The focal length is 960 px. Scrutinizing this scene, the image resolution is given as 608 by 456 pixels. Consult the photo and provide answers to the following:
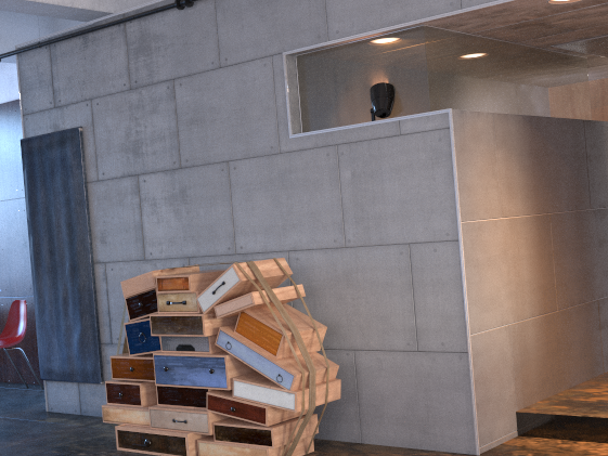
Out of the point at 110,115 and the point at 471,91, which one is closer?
the point at 471,91

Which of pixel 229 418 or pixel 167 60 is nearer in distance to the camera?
pixel 229 418

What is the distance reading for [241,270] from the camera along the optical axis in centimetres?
611

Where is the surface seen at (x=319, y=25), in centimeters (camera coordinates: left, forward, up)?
(-10, 655, 137)

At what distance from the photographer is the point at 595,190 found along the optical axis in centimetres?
769

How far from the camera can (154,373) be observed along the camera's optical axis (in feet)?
21.9

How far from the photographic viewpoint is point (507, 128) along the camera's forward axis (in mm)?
6568

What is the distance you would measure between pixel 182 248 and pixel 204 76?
4.40ft

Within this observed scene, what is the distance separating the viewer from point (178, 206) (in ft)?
24.5

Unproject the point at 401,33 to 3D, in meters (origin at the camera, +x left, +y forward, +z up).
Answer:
(-0.63, 6.28, 1.26)

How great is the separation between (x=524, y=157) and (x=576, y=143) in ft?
3.01

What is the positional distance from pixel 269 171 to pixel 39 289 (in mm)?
2891

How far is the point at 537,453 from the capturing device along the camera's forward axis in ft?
19.4

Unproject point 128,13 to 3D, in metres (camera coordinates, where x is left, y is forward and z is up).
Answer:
(1.42, 7.71, 1.73)

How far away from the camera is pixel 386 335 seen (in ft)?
20.8

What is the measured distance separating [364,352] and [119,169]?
274cm

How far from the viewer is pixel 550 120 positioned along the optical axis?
7.11 meters

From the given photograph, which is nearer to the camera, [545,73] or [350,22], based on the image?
[350,22]

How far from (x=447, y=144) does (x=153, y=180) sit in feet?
8.71

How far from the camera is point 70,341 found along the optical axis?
834 centimetres

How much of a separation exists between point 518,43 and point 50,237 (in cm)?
428

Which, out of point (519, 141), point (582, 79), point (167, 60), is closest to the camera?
point (519, 141)

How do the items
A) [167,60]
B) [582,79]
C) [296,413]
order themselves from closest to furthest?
[296,413] → [167,60] → [582,79]
